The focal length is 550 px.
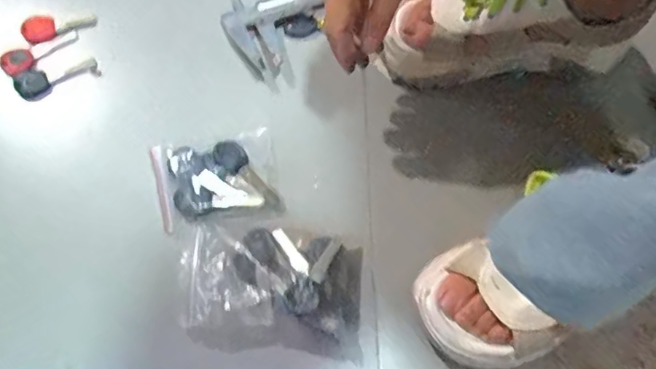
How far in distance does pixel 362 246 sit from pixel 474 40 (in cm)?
20.1

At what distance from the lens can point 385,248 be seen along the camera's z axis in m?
0.478

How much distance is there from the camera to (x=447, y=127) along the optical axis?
527 millimetres

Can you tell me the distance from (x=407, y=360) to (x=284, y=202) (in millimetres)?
168

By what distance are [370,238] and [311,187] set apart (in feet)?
0.229

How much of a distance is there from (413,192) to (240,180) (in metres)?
0.157

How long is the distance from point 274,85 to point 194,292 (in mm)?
212

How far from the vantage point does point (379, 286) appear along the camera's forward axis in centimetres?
46.5

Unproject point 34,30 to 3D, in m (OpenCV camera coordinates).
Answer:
(-0.286, -0.150, 0.514)

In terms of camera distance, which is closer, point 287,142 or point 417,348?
point 417,348

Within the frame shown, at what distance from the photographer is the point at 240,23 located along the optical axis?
52.8 centimetres

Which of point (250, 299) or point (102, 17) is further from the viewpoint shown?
point (102, 17)

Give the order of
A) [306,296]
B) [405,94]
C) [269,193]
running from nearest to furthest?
[306,296]
[269,193]
[405,94]

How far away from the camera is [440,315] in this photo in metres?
0.429

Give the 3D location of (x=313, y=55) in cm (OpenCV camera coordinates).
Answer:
(-1.5, -12.5, 53.6)

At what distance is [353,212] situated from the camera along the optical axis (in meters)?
0.492

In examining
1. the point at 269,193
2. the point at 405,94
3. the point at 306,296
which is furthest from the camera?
the point at 405,94

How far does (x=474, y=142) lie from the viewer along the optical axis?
20.63 inches

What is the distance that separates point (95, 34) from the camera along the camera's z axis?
0.538m

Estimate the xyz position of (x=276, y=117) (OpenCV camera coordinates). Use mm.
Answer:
(-49, -62, 511)

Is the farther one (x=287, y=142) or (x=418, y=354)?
(x=287, y=142)

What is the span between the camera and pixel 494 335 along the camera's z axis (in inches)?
16.56

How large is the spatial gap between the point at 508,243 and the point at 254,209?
0.243 metres
